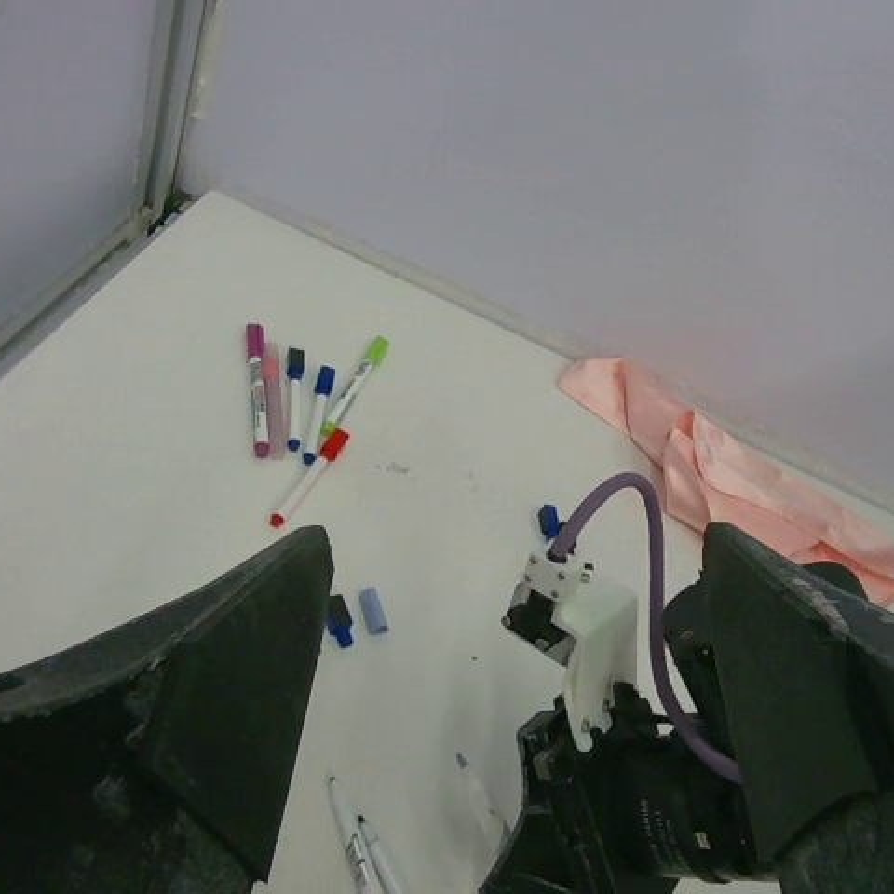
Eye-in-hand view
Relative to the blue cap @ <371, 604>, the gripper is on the right.
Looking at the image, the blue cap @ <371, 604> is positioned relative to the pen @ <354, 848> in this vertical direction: up.
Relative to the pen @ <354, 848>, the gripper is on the right.
